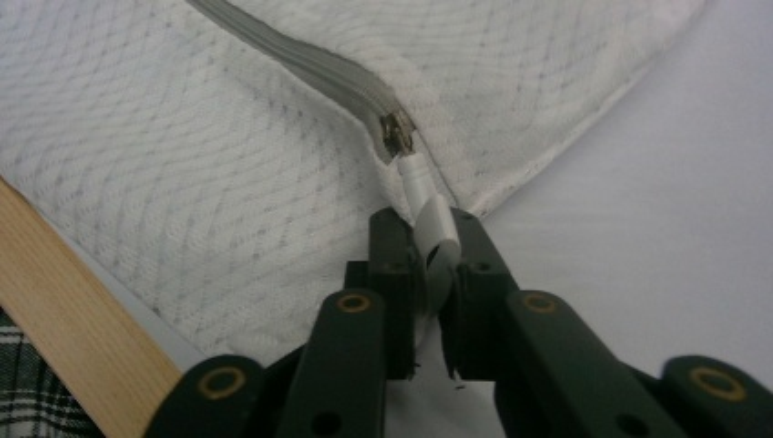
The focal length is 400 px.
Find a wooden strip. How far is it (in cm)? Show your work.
Position in the image: (119, 375)
Edge pixels: (33, 340), (99, 282)
Span in pixels = √((99 − 33)² + (340 − 282)²) = 88 px
Physical span ≈ 2.7 cm
Depth = focal length × physical span ÷ span in pixels = 400 × 2.7 ÷ 88 = 12.3 cm
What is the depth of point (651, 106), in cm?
12.8
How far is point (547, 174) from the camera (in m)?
0.11
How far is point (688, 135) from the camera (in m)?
0.13
